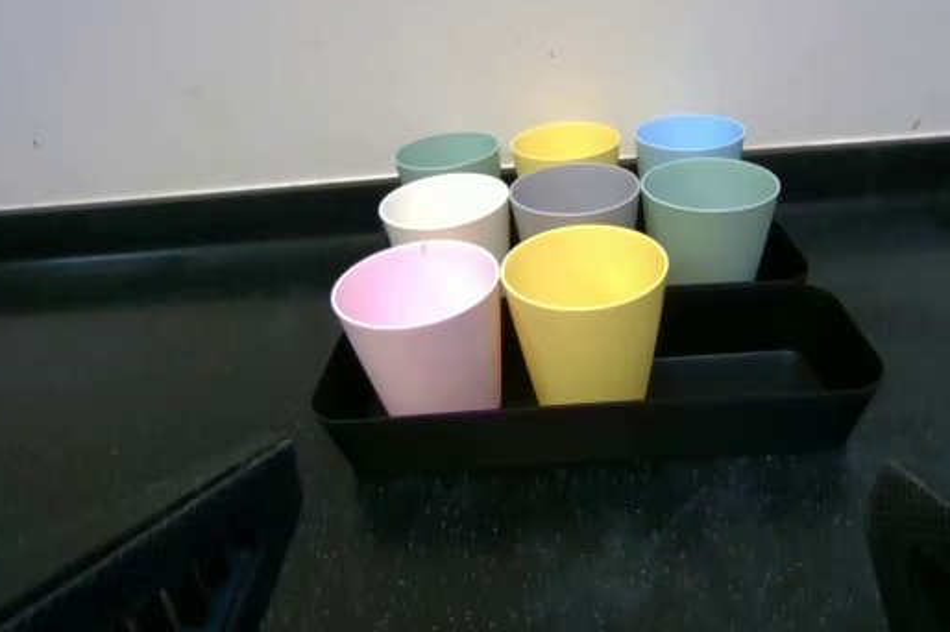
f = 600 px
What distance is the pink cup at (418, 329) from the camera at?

25.1 cm

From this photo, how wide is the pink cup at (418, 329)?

7.0 cm

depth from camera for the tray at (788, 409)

27.3 cm

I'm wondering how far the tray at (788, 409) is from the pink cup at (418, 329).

16.9 cm

